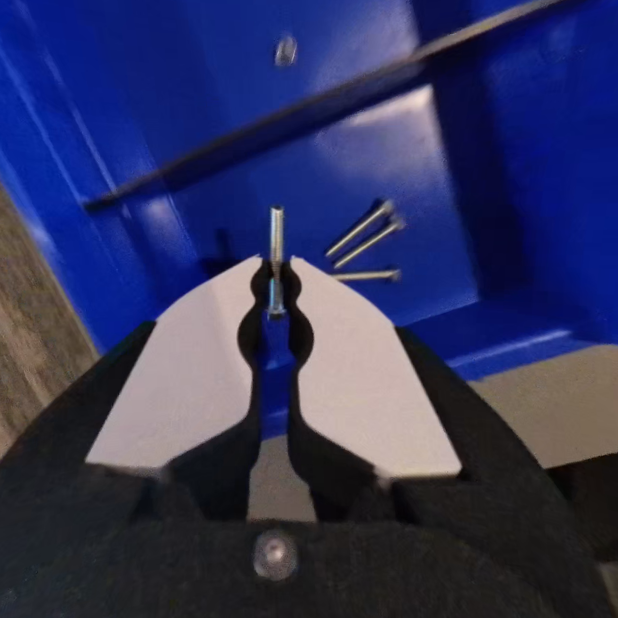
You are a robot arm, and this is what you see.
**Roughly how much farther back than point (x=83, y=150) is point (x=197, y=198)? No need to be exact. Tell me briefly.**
About 6cm.

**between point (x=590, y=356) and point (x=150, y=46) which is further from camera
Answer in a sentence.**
Point (x=590, y=356) is the more distant one.

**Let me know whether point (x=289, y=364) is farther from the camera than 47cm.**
No

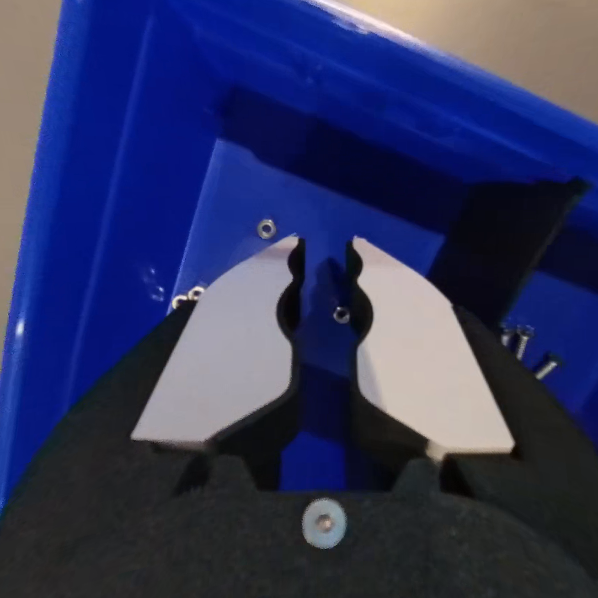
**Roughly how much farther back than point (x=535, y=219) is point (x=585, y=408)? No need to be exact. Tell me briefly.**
About 10cm.

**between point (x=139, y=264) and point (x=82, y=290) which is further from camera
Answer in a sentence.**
Point (x=139, y=264) is the more distant one.

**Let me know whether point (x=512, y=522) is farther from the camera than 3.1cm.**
Yes

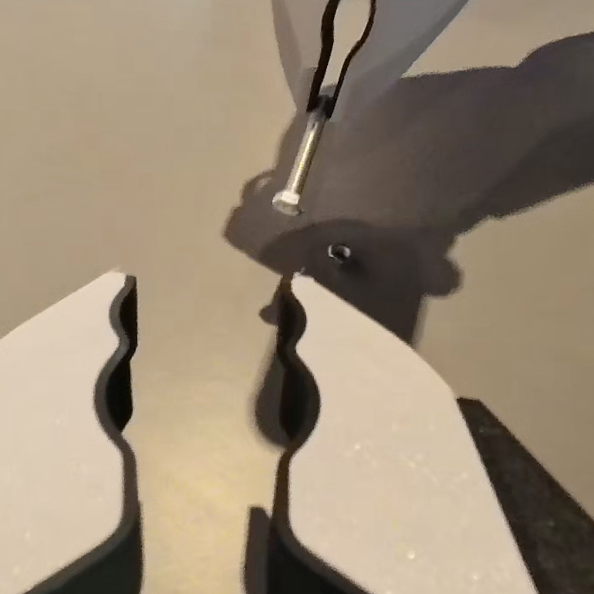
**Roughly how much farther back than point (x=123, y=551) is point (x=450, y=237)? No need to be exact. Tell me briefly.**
About 22cm.

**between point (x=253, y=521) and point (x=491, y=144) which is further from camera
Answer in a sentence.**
Point (x=491, y=144) is the more distant one.

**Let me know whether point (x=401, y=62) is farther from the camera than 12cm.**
Yes

